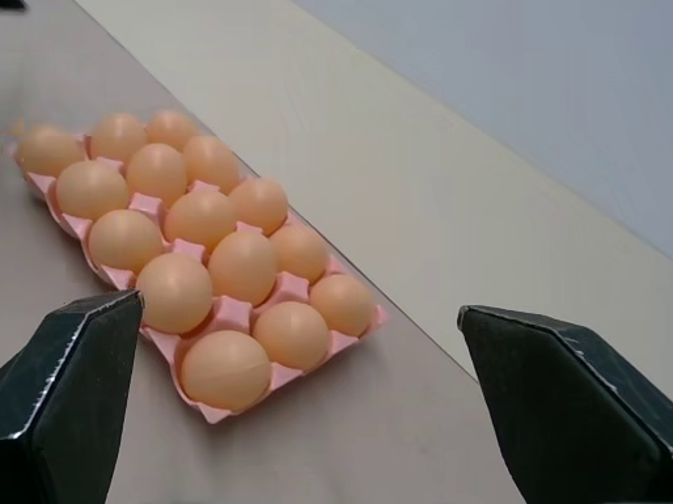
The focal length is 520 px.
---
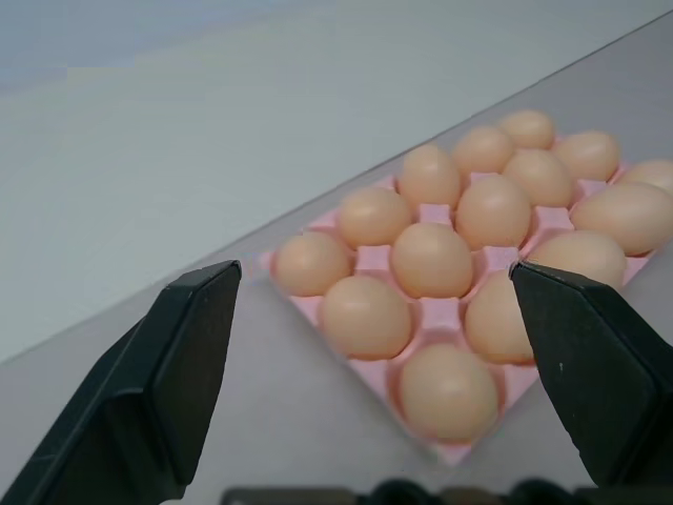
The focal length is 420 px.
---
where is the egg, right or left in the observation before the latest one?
left
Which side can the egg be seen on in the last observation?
right
